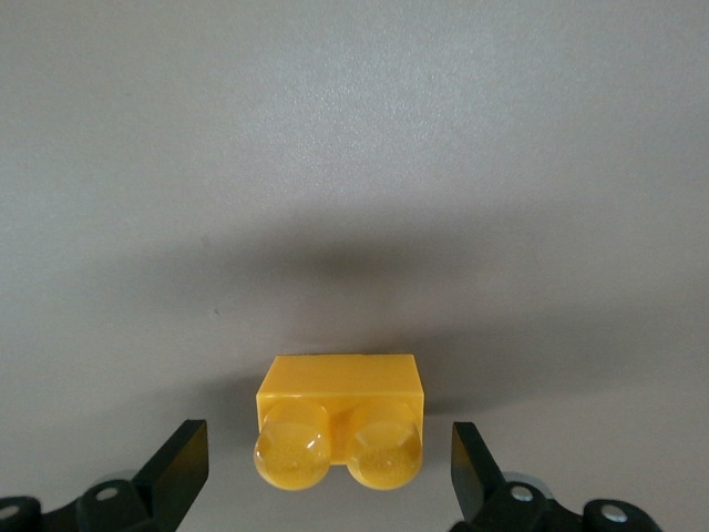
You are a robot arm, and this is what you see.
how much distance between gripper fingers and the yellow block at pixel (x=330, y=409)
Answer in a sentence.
The gap from the gripper tips to the yellow block at pixel (x=330, y=409) is around 0.9 cm.
